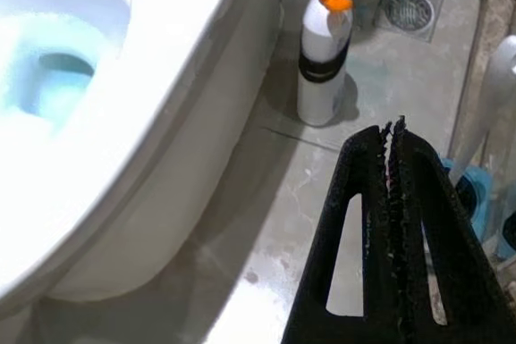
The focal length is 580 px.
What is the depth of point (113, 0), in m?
0.551
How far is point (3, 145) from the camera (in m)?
0.583
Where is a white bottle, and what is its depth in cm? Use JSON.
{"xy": [327, 19], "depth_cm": 65.9}
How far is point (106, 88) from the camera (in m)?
0.424
